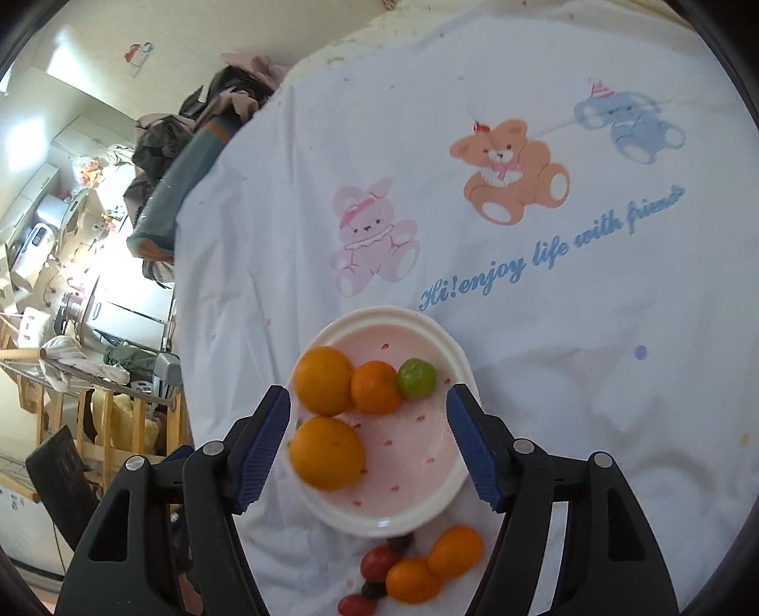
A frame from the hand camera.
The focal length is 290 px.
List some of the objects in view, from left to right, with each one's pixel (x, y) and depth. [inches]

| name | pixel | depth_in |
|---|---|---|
| black bag | [157, 149] | 21.9 |
| black bag | [239, 80] | 30.9 |
| orange fruit | [322, 376] | 9.1 |
| orange fruit | [327, 454] | 8.1 |
| orange fruit | [374, 389] | 8.5 |
| dark purple fruit | [398, 545] | 7.0 |
| pink bowl | [415, 467] | 8.2 |
| green lime | [417, 378] | 8.4 |

